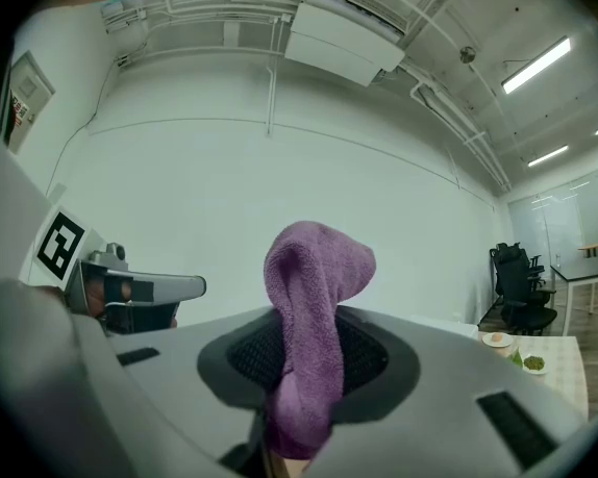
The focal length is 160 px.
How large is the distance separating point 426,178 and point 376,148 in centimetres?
73.8

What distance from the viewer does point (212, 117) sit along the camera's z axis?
33.44 inches

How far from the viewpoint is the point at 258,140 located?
90.2cm

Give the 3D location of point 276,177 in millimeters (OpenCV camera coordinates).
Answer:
(-136, -364, 891)

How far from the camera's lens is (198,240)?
731 mm

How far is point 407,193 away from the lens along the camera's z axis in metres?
1.190

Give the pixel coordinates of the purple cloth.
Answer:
[308, 309]

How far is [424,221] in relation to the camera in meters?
1.197

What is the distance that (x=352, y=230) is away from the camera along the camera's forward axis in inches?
38.08

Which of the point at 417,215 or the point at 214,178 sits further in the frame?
the point at 417,215

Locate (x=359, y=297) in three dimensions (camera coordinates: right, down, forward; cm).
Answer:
(37.3, 36.6, 90.5)

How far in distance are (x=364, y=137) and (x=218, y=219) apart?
1.308 m

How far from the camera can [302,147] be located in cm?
97.5

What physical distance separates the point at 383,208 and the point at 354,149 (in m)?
0.533

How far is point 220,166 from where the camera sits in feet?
2.675

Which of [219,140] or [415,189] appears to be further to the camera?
[415,189]

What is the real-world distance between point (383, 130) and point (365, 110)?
0.981ft

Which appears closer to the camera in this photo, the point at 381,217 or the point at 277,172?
the point at 277,172
